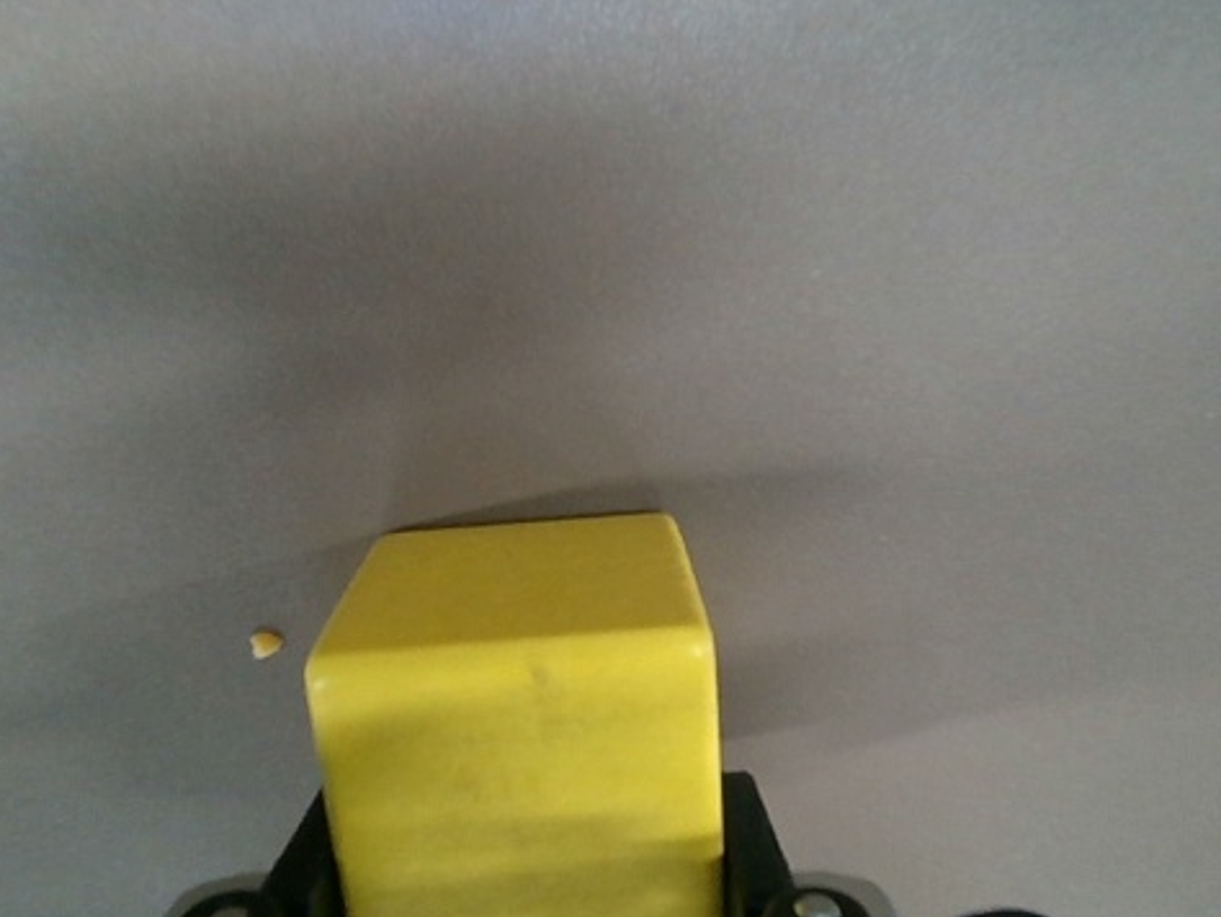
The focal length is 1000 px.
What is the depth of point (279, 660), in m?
0.179
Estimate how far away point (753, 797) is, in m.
0.145
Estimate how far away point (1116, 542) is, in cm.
17.8
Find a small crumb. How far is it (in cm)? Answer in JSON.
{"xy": [269, 642], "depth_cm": 17.6}
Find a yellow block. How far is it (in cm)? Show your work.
Position in the image: (513, 676)
Opposite edges: (325, 767), (716, 738)
Apparent size = √((716 - 325)² + (767 - 738)²) = 392 px
Physical size ≈ 4.7 cm
Depth = focal length · physical size / apparent size = 1000 · 4.7 / 392 = 12.0 cm
